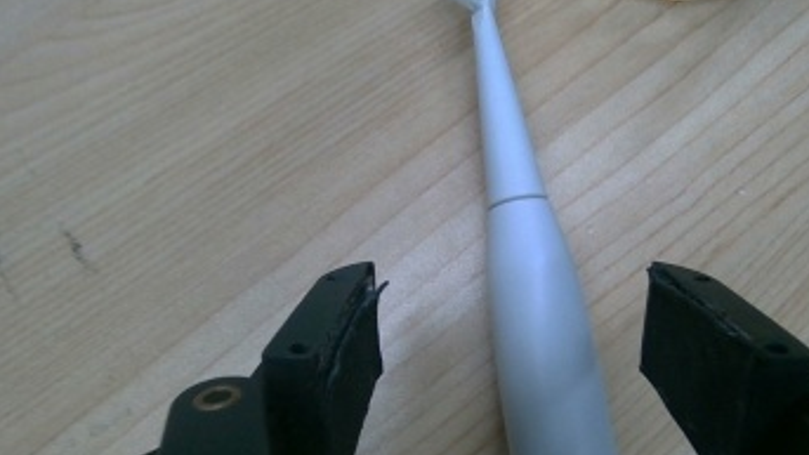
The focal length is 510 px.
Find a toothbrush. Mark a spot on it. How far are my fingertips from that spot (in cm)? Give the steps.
Where the fingertips would meet: at (504, 300), depth ≈ 11.2 cm
Toothbrush: at (560, 432), depth ≈ 12.0 cm
Ahead = object depth - fingertip depth = 12.0 - 11.2 = 0.8 cm
Right of the fingertips ≈ 1.4 cm
Down from the fingertips ≈ 3.2 cm
Distance = √(ahead² + right² + down²) = √(0.8² + 1.4² + 3.2²) = 3.6 cm
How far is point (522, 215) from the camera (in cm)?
13.3
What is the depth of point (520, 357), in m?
0.12
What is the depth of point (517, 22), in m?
0.15
